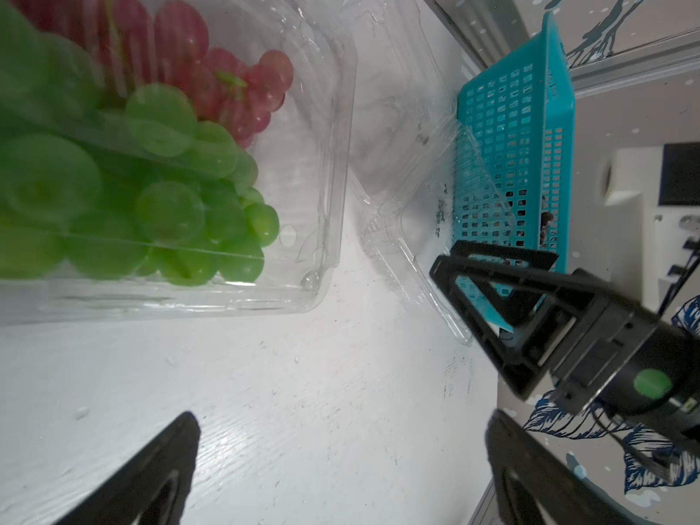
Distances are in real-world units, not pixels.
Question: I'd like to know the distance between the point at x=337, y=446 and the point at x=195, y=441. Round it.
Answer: Straight line: 19 centimeters.

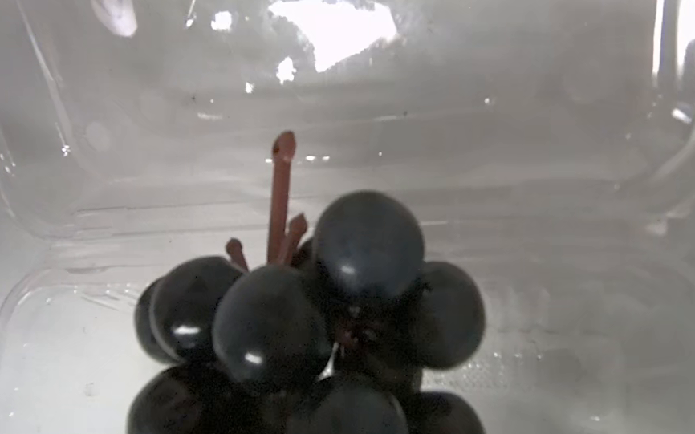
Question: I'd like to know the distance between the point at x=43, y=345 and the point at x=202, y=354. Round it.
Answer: Straight line: 15 centimeters.

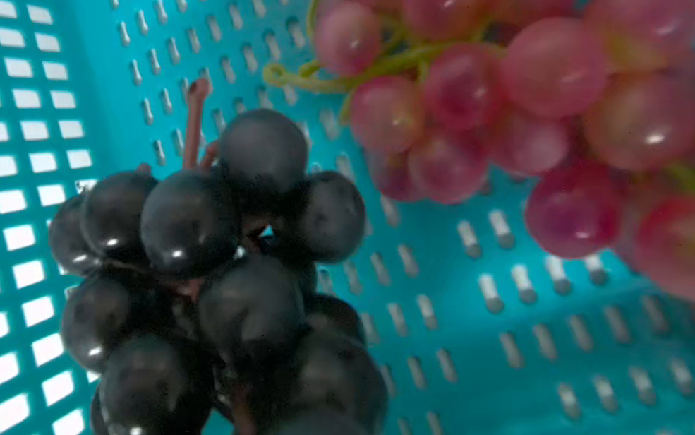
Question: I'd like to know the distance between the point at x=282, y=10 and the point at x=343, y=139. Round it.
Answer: Straight line: 5 centimeters.

